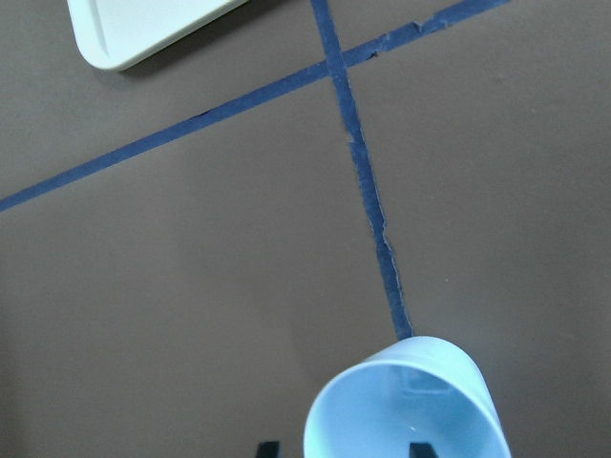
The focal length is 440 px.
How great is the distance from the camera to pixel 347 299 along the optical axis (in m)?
0.255

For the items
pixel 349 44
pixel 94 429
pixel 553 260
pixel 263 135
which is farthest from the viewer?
pixel 94 429

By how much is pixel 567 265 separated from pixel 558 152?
2.18 inches

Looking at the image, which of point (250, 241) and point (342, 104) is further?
point (250, 241)

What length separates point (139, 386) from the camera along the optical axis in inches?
12.35

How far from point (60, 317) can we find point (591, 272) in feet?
1.167

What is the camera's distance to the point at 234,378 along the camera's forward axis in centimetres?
28.4

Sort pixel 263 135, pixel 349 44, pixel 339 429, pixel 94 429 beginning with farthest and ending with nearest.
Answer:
pixel 94 429
pixel 263 135
pixel 349 44
pixel 339 429

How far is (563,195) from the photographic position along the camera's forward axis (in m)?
0.213

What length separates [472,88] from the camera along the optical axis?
22.8cm

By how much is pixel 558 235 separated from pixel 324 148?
0.429 feet

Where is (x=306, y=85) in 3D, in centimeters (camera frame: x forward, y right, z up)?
(26.3, 0.0, 8.5)

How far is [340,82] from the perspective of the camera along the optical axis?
255mm

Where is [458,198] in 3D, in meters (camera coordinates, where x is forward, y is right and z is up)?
(0.232, 0.080, 0.015)

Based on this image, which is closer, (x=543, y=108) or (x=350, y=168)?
(x=543, y=108)

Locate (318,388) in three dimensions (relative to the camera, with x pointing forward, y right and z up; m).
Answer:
(0.262, 0.007, -0.096)

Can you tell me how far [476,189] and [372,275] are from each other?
0.236 ft

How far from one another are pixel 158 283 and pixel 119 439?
121mm

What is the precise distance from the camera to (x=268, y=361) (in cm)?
27.5

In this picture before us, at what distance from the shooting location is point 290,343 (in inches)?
10.58

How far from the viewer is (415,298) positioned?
24.0 centimetres

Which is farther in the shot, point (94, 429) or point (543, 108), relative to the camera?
point (94, 429)

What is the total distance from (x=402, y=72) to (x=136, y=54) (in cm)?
17.8
